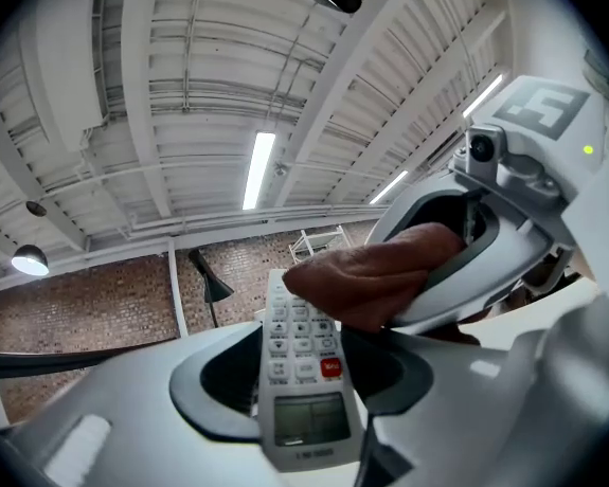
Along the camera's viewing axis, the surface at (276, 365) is 0.07 meters out.
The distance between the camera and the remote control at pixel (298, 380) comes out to 0.06 meters.
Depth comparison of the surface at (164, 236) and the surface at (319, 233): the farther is the surface at (319, 233).
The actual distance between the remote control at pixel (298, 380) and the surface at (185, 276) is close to 2.82 meters.
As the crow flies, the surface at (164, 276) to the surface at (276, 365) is 2.93 meters.
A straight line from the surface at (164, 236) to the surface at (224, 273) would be 1.19 meters long.
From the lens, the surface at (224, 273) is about 2.43 meters away.
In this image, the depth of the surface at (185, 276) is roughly 2.14 meters.
